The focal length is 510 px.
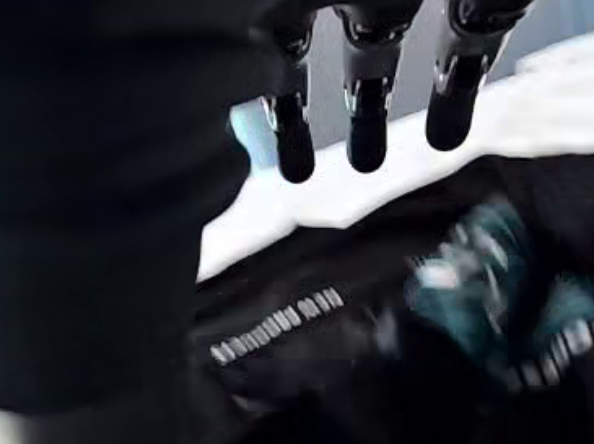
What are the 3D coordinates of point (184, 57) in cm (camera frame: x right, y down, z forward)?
(-1.4, -2.1, 6.6)

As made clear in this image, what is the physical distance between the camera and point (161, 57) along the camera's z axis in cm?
6.4

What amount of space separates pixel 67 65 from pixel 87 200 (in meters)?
0.020

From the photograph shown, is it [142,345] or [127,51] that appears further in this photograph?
[142,345]

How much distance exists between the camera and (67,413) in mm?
96

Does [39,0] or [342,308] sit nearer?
[39,0]

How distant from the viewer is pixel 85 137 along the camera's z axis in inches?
2.55

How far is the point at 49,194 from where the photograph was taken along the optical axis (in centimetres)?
6.9

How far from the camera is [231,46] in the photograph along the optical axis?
70 mm

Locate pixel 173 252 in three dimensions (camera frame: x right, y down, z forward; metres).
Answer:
(-0.021, 0.005, 0.084)

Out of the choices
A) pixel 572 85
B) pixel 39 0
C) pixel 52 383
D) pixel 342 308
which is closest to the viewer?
pixel 39 0

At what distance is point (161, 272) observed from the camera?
8.6 centimetres

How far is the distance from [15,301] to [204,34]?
1.96 inches

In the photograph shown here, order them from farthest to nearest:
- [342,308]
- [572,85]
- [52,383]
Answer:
[572,85] > [342,308] > [52,383]

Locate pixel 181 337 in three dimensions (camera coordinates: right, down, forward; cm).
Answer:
(-2.7, 2.8, 11.9)

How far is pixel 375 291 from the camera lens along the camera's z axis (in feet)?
0.962

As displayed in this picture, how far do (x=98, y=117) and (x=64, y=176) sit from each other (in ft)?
0.033

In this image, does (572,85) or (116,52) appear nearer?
(116,52)

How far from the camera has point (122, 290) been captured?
0.084 m

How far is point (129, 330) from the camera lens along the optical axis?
94 millimetres

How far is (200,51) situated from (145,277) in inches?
1.49

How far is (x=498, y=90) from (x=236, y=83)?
642mm

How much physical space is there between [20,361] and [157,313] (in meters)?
0.025
